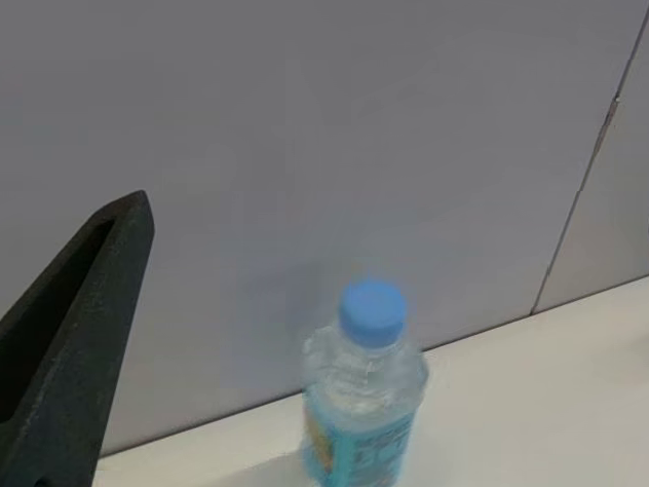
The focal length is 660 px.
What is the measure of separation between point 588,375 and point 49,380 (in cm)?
49.8

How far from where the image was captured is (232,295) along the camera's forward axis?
0.39 meters

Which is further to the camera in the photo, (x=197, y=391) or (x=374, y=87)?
(x=197, y=391)

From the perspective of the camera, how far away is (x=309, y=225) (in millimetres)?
377

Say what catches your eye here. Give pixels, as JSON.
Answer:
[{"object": "soda water", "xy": [361, 407]}]

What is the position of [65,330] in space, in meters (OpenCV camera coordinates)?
(-0.033, 0.011, 0.087)

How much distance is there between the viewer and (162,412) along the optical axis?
0.44m

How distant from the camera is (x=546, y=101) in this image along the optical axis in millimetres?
386

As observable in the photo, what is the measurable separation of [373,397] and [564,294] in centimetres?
28.5

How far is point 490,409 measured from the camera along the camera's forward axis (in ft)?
1.58

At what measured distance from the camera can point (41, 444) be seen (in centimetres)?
7.6

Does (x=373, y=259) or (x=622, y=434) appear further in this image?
(x=622, y=434)

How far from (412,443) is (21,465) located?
0.42 meters

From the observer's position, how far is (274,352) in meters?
0.45

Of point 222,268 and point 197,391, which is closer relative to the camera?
point 222,268

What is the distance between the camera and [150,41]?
271mm

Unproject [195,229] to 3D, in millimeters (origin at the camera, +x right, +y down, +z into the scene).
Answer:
(-66, -7, 347)

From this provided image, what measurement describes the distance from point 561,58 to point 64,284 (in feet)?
1.11
